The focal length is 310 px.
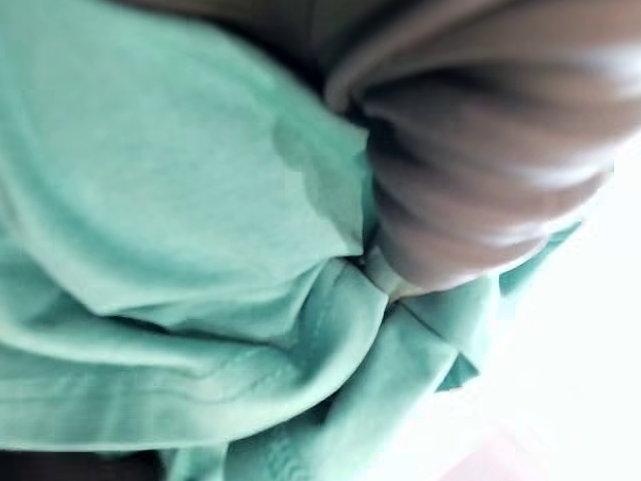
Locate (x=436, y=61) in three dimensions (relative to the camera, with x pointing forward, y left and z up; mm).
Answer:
(61, -23, 35)

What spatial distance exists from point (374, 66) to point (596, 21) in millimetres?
38

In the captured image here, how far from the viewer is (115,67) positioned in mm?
81

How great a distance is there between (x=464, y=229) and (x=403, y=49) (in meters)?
0.05

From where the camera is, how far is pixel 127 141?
0.09 metres

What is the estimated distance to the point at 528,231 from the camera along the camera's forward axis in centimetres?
9.1

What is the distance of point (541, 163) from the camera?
7.0cm

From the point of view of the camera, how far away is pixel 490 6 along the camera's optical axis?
5.0 centimetres

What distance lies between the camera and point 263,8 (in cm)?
7.8

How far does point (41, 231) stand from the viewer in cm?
9.0

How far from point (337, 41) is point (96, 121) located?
0.07 m

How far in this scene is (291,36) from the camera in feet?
0.26

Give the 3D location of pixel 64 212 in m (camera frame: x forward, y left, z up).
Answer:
(0.092, 0.074, 0.008)

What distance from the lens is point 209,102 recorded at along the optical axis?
0.09m

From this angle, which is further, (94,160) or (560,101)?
(94,160)

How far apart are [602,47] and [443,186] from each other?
0.125 feet

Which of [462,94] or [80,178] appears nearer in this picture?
[462,94]

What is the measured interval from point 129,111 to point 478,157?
9.1cm

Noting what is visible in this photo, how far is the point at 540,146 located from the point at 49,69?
116 millimetres

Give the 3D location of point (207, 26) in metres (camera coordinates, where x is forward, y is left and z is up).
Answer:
(0.079, 0.028, 0.053)
